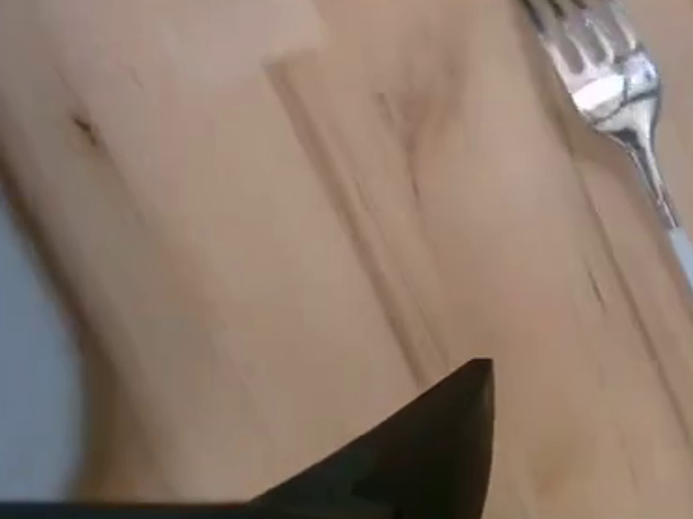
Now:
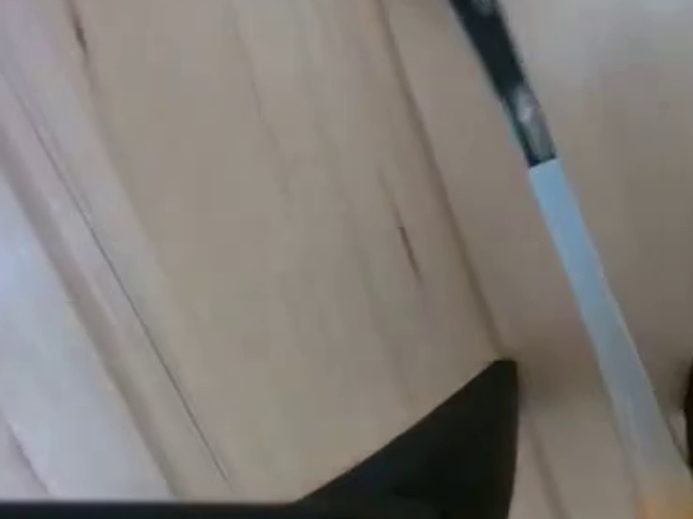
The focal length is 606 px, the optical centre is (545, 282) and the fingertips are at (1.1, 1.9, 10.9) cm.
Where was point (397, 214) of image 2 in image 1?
[589, 271]
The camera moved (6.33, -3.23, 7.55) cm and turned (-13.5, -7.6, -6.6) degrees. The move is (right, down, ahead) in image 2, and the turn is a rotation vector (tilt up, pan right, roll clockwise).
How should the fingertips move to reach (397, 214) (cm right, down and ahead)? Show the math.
Match in image 1: (589, 271)
Lens distortion: small
With the camera's turn undone = (589, 271) rotated by (13.5, 7.6, 6.6) degrees = (684, 134)
Shift in x = 684 - 397 = 287 px
Pixels from centre = 684 - 545 = 139 px
Depth = (focal length * move right - pixels from centre * move ahead) / shift = (606 * 6.33 - 139 * 7.55) / 287 = (3835.98 - 1049.45) / 287 = 2786.53 / 287 = 9.7 cm
Right of the camera = (x - centre x) * depth / focal length = (397 - 545) * 9.7 / 606 = -2.4 cm
Down from the camera = (y - centre y) * depth / focal length = (214 - 282) * 9.7 / 606 = -1.1 cm
Offset = (right, down, depth) - fingertips = (-2.4, -1.1, 9.7) - (1.1, 1.9, 10.9) = (-3.5, -3.0, -1.2) cm
Would the fingertips close on that exact spot? no
